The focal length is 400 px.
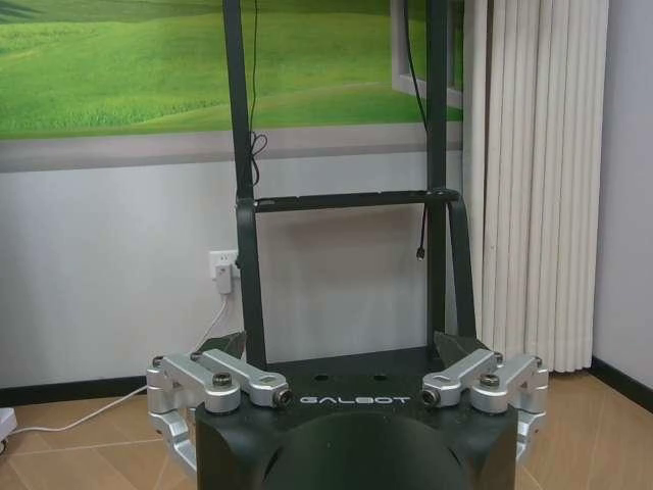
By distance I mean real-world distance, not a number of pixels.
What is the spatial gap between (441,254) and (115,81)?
39.95 inches

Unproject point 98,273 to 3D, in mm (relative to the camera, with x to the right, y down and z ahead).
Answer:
(-651, 74, 1164)

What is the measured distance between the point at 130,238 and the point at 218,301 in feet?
1.033

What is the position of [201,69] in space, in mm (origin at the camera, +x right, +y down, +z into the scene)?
(-328, -488, 1092)

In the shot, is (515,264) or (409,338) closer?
(515,264)

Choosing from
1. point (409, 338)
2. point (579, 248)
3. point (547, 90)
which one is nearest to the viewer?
point (547, 90)

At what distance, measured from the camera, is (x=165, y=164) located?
1127 millimetres

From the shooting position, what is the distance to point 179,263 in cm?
118.3

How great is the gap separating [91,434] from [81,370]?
9.08 inches

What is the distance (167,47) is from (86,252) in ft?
2.036

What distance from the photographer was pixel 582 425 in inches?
39.51

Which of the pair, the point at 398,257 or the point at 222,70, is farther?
the point at 398,257

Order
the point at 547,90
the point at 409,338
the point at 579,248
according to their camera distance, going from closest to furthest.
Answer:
the point at 547,90
the point at 579,248
the point at 409,338

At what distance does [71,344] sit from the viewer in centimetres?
119.3

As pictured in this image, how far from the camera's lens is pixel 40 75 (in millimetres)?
1053

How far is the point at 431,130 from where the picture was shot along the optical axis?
42.44 inches

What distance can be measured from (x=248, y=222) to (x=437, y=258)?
54.9 centimetres

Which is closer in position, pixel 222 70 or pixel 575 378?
pixel 222 70

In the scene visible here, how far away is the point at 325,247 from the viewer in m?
1.221

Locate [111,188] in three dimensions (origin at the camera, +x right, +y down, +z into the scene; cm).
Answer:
(-59.1, -16.8, 112.4)

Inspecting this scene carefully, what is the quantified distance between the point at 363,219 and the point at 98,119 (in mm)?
796

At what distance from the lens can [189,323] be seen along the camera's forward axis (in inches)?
47.96

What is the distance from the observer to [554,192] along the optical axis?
43.55 inches
